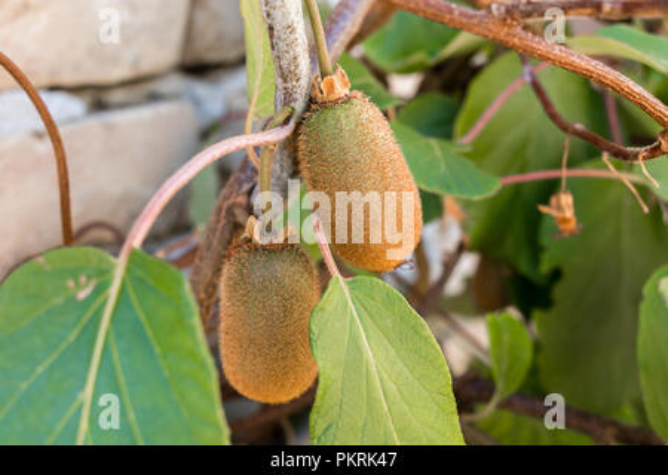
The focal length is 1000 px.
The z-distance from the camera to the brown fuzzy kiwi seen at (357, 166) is 346 millimetres.
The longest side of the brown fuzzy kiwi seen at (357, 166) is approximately 70 millimetres.
